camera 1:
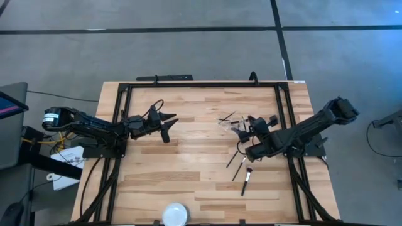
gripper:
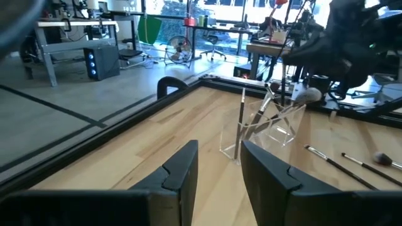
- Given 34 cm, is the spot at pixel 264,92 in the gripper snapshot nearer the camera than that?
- No
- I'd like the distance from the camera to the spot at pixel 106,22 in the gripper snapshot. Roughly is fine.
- 346 cm
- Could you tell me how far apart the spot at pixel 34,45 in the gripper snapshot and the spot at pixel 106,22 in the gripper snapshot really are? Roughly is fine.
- 113 cm
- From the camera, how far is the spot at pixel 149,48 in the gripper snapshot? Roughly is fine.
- 498 cm
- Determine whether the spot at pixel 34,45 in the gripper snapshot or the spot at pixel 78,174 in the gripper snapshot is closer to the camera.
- The spot at pixel 78,174 in the gripper snapshot
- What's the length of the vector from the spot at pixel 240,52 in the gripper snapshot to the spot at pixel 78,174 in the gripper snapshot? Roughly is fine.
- 432 cm
